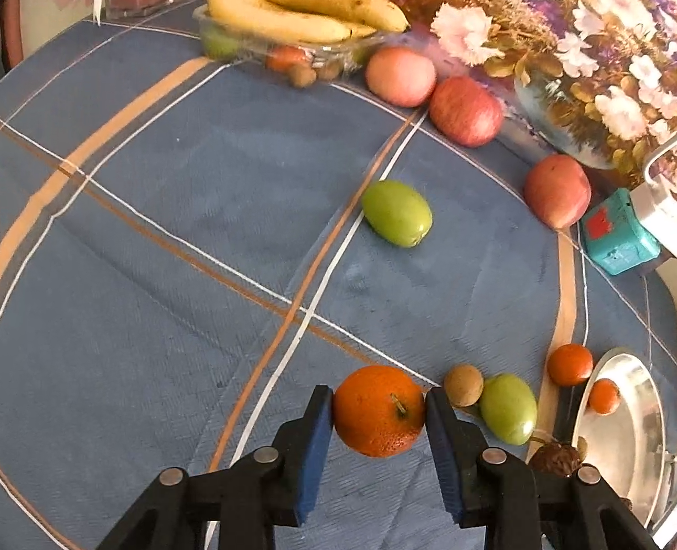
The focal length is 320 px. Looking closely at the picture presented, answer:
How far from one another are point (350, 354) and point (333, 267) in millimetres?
55

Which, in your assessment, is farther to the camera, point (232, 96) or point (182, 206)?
point (232, 96)

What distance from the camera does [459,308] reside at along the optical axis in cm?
21.2

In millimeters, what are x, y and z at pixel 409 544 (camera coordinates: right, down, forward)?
(38, 158, 137)

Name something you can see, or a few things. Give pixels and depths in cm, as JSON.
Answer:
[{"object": "orange tangerine", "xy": [378, 412], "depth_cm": 9.9}]

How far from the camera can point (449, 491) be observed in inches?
2.66

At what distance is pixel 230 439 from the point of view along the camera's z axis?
144mm

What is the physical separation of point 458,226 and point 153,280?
0.221 meters

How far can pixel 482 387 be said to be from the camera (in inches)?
6.83

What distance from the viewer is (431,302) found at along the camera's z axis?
0.685 ft

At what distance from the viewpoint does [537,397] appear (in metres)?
0.201

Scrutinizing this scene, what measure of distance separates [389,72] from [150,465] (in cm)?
35.3

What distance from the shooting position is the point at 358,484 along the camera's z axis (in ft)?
0.490

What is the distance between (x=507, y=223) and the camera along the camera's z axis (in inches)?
10.37

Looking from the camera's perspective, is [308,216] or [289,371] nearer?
[289,371]

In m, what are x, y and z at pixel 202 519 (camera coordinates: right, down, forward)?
(-0.038, 0.061, 0.060)

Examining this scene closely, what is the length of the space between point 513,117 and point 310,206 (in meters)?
0.272

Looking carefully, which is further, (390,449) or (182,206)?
(182,206)
